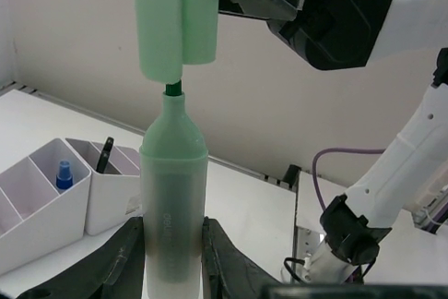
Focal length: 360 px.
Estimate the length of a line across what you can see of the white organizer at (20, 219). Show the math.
Real span ≈ 14.3 cm
Edges: (35, 152), (73, 242)
Apparent span = √((73 - 35)² + (242 - 152)²) = 98 px
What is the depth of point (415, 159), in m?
0.435
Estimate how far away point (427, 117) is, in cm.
41.6
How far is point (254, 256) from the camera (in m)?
0.623
